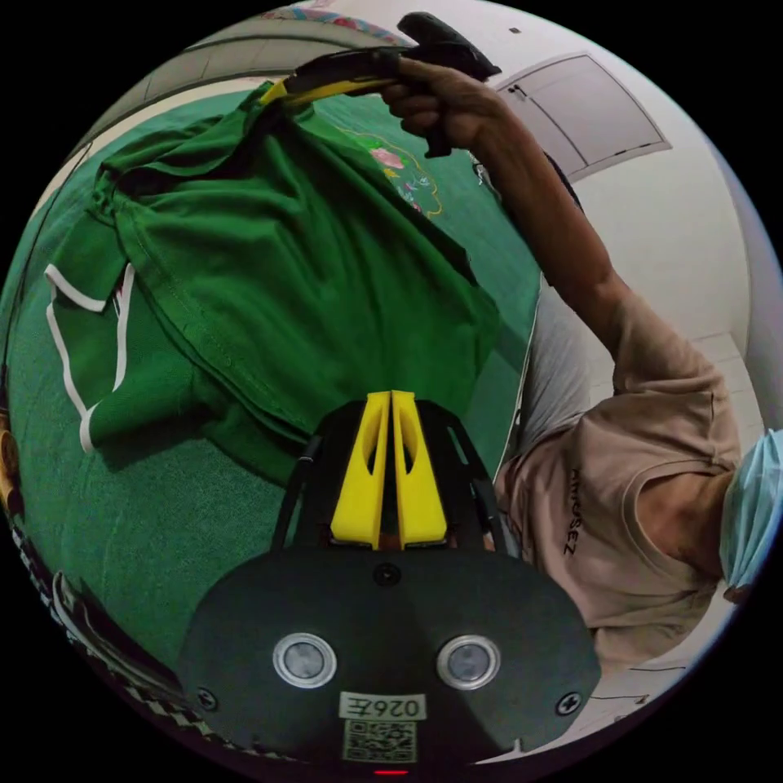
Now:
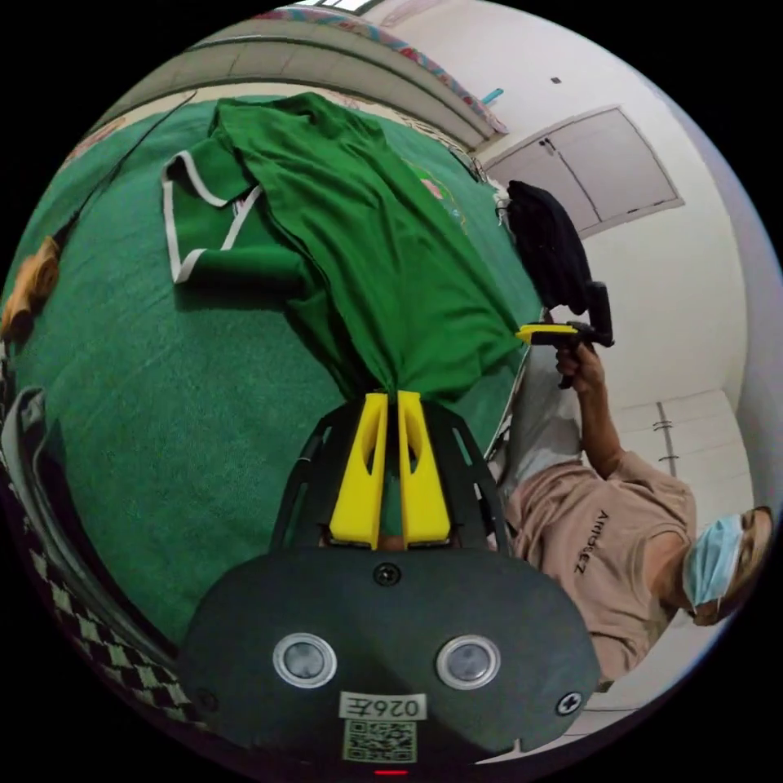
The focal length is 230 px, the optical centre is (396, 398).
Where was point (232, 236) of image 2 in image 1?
[122, 355]
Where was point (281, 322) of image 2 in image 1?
[208, 451]
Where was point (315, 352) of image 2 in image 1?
[258, 474]
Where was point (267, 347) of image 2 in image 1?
[205, 487]
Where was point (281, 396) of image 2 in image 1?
[241, 532]
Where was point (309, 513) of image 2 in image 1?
on the gripper
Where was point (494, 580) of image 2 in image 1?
on the gripper
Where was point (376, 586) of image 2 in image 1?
on the gripper
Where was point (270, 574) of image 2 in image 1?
on the gripper
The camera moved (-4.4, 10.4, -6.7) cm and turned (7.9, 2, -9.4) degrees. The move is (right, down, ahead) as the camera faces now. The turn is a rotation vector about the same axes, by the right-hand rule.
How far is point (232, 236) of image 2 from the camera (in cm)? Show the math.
Same point in image 1: (122, 355)
Lens distortion: too large to triangulate
Depth by eye ≈ 16.0 cm
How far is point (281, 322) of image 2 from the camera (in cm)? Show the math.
Same point in image 1: (208, 451)
Lens distortion: too large to triangulate
Depth by eye ≈ 19.1 cm
